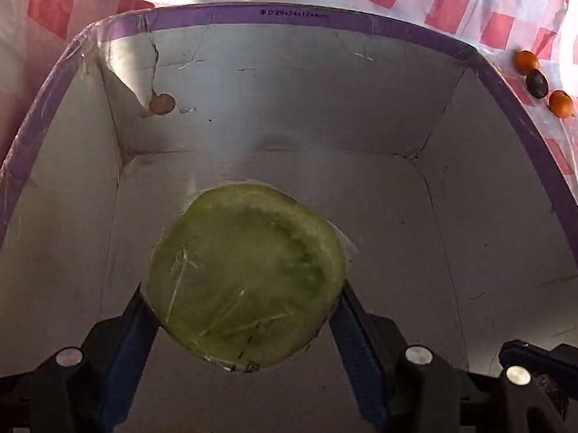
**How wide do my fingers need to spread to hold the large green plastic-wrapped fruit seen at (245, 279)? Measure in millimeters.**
Best guess: 55 millimeters.

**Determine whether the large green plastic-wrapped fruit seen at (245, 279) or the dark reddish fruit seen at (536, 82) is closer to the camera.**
It looks like the large green plastic-wrapped fruit is nearer.

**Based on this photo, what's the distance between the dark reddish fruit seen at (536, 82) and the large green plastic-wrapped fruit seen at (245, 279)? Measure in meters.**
Close to 0.507 meters.

